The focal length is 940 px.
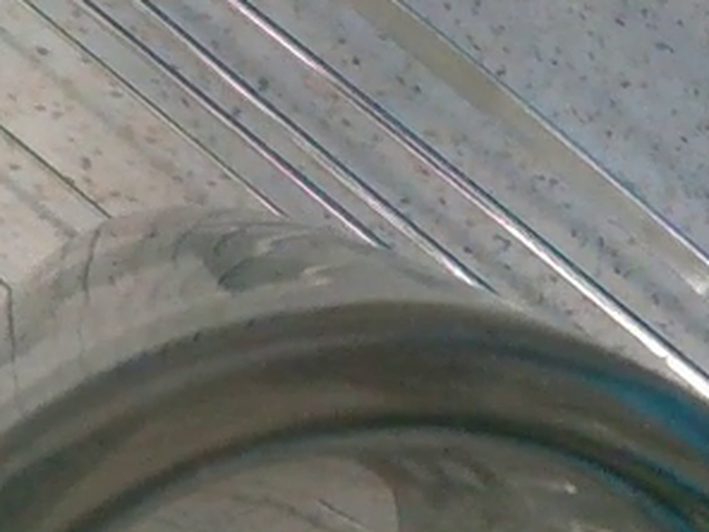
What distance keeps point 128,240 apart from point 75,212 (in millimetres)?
18

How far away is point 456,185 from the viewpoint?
0.287 m

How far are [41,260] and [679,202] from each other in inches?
7.66

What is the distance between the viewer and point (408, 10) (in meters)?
0.288

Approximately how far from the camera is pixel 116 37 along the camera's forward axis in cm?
26.9

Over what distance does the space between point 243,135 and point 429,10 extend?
0.071 metres

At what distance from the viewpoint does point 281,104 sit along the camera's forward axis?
0.913 feet

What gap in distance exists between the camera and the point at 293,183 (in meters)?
0.278

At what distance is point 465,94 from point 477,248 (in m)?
0.047

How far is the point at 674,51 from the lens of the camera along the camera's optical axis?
304mm

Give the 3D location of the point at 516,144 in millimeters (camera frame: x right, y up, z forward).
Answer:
(49, 38, 292)

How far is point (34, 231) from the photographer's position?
262mm

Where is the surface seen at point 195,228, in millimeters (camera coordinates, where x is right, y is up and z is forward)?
(-46, 11, 266)

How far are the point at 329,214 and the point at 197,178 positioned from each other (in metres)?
0.040

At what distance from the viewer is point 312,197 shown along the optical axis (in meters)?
0.278

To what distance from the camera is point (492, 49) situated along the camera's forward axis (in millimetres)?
292

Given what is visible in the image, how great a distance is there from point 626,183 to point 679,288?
0.117ft

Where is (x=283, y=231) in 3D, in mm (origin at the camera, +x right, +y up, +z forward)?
(-21, 10, 273)
